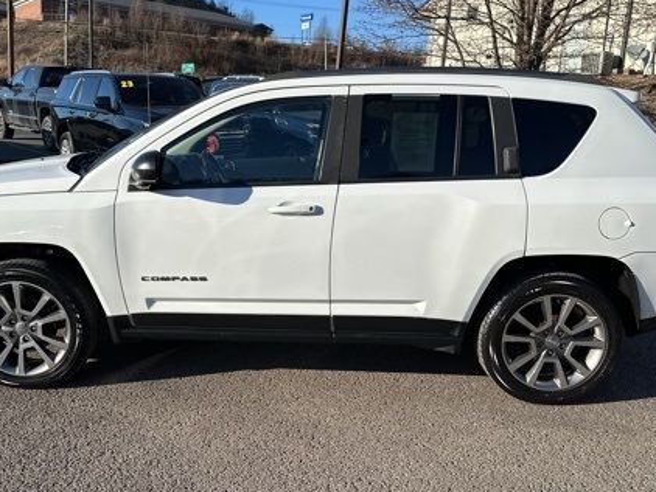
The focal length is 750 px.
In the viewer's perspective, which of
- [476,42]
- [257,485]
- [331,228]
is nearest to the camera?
[257,485]

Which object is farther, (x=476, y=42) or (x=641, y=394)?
(x=476, y=42)

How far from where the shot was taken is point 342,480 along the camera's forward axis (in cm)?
334

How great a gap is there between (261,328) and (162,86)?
8958 millimetres

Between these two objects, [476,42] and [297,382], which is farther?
[476,42]

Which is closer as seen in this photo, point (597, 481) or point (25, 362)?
point (597, 481)

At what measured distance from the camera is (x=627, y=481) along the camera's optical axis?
3.46 meters

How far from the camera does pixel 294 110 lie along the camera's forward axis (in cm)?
412

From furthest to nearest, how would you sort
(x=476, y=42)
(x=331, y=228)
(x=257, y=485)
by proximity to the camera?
(x=476, y=42) → (x=331, y=228) → (x=257, y=485)

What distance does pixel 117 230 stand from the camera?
4.01m

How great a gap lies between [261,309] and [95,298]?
3.14 feet

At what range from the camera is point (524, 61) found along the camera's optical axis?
52.0ft

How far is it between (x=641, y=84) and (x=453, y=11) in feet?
35.2

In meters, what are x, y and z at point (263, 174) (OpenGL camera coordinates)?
(-0.36, 0.39, -4.08)

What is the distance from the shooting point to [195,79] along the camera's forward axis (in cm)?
1421

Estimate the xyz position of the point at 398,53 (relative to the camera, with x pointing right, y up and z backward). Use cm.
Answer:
(157, 432, -1699)

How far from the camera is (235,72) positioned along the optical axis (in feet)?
252

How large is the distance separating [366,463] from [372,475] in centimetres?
11

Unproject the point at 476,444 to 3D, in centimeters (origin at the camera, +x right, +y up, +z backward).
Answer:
(74, -100, -375)

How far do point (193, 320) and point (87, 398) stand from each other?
731mm

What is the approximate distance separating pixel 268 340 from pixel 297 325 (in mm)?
210

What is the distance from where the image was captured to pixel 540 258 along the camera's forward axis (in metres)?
4.21

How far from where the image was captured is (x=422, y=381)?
14.8 feet
